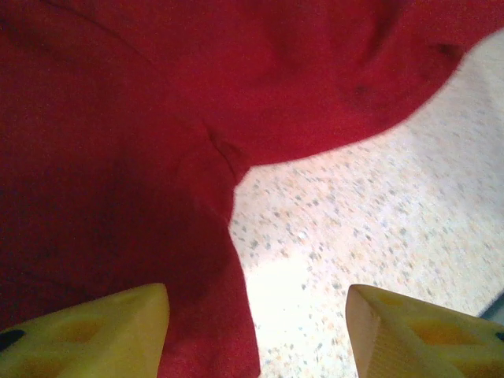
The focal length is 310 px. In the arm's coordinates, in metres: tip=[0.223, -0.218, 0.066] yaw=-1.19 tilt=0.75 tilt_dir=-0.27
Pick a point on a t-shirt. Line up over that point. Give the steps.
T-shirt: at (119, 157)
Going straight down, the gripper lands at: (218, 283)
Error right in the image ≈ -0.037 m
Error up in the image ≈ 0.046 m
Image right, in the arm's axes = (cos(yaw), sin(yaw)) = (cos(-1.19), sin(-1.19)) = (0.372, -0.928)
Image up, in the arm's axes = (-sin(yaw), cos(yaw)) = (0.928, 0.372)
Move = error right × image right + error up × image up = -0.037 × (0.372, -0.928) + 0.046 × (0.928, 0.372) = (0.029, 0.051) m
Target = tip + move = (0.223, -0.218) + (0.029, 0.051) = (0.252, -0.167) m
Distance to move = √(0.029² + 0.051²) = 0.059 m
Lined up before moving (within 0.02 m)? 0.059 ≥ 0.02, so no
